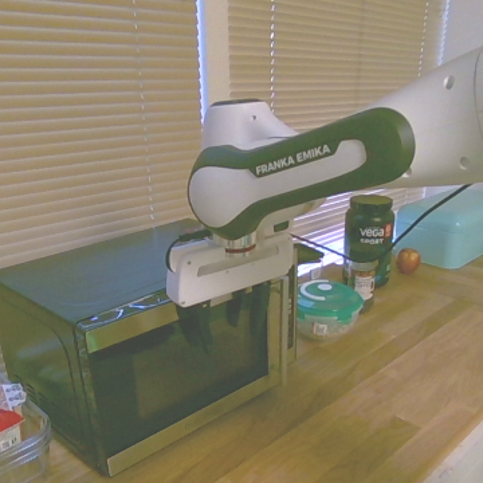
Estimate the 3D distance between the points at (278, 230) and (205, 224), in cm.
19.0
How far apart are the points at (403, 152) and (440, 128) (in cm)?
3.4
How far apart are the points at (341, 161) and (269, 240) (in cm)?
29.0
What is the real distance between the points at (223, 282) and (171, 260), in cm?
8.6
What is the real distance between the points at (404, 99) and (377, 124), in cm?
3.1
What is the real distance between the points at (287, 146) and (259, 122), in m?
0.151
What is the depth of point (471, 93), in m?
0.413
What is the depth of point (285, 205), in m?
0.514
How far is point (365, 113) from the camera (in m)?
0.451
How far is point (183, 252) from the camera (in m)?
0.687
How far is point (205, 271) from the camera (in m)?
0.714
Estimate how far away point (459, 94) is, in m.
0.420
